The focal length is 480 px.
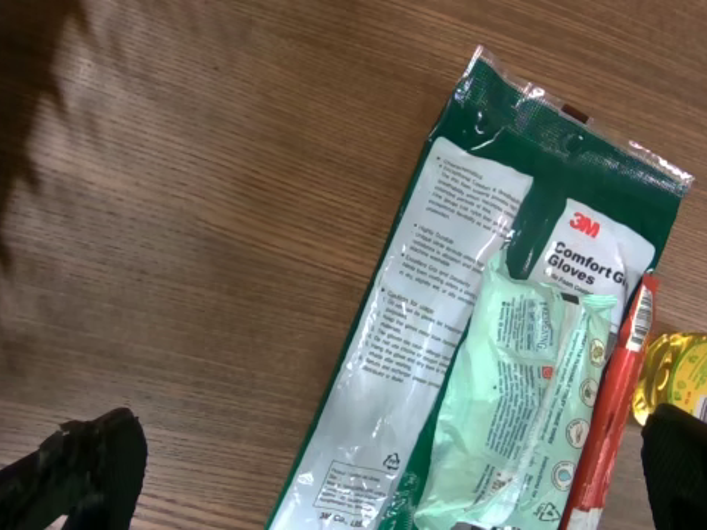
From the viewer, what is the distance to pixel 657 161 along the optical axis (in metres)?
0.237

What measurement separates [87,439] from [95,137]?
18.2 centimetres

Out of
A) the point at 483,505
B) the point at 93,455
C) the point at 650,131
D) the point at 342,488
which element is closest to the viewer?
the point at 93,455

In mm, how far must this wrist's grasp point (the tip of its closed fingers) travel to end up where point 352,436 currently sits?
129

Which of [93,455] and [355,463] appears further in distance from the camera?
[355,463]

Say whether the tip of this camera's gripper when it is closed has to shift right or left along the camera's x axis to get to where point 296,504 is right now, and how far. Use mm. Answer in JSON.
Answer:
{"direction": "left", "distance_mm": 32}

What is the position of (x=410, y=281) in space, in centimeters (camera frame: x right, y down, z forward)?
(2.7, 0.8, 22.0)

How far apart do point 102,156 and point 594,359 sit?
0.240m

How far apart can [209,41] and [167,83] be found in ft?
0.090

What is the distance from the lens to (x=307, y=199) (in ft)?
0.758

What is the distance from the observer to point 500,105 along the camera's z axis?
8.92 inches

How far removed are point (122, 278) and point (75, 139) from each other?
0.065 metres

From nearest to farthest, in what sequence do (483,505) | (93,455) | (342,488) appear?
(93,455), (483,505), (342,488)

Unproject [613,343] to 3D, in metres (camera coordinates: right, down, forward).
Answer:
(0.130, 0.039, 0.228)

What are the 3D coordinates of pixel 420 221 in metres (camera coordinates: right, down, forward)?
(0.032, -0.020, 0.221)

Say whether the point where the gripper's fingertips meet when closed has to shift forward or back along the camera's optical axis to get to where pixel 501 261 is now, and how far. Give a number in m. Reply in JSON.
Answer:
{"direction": "forward", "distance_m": 0.109}

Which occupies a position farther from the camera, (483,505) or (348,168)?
(348,168)

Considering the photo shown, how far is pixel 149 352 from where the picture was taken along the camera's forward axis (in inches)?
8.87

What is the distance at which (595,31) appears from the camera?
24.4 centimetres

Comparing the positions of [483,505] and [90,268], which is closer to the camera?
[483,505]

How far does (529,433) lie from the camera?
196 mm

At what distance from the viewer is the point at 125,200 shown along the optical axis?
0.736 ft

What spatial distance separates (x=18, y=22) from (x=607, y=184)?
0.282 meters

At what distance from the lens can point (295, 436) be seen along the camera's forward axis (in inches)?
9.09

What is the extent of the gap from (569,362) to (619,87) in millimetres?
152

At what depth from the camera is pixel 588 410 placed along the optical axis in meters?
0.201

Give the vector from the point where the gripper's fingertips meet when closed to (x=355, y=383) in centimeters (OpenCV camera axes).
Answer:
(-0.6, 1.9, 12.0)
